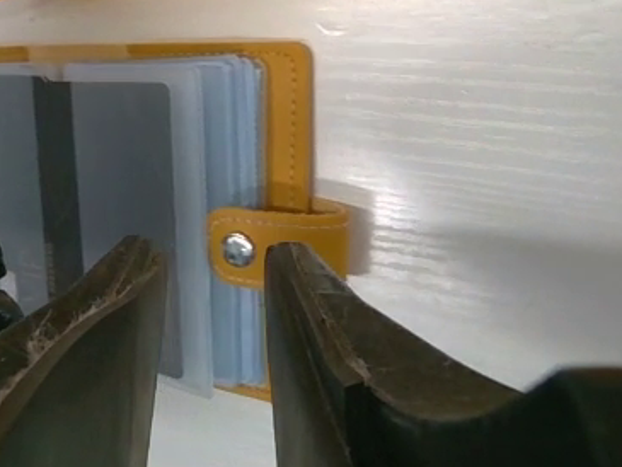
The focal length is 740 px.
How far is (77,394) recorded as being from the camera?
7.7 centimetres

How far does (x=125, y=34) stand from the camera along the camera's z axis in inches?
8.54

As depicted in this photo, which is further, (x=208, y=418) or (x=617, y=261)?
(x=208, y=418)

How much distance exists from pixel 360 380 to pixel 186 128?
14.5cm

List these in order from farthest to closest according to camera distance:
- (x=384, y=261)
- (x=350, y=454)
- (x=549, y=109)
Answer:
(x=384, y=261) > (x=549, y=109) > (x=350, y=454)

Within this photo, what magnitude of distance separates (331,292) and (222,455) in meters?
0.14

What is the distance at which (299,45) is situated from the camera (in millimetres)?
193

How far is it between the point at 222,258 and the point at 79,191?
0.06m

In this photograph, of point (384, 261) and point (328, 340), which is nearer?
point (328, 340)

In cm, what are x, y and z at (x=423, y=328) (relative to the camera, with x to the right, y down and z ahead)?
(2.9, 2.4, 20.1)

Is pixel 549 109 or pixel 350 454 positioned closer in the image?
pixel 350 454

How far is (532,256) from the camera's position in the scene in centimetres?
18.4

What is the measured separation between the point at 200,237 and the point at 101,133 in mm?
47

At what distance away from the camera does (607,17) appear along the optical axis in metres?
0.16

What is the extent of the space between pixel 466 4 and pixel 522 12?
0.01m

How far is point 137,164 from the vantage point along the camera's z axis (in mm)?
221

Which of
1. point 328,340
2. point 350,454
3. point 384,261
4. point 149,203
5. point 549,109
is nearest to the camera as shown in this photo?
point 350,454

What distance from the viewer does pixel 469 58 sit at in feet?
0.58

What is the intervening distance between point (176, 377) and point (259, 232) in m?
0.07

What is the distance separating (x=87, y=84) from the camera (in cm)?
22.4

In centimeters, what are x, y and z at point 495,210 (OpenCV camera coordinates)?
(4.4, -0.6, 18.5)

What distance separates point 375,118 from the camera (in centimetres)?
19.1

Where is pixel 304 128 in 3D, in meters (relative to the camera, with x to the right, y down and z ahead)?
(-0.002, -0.028, 0.198)
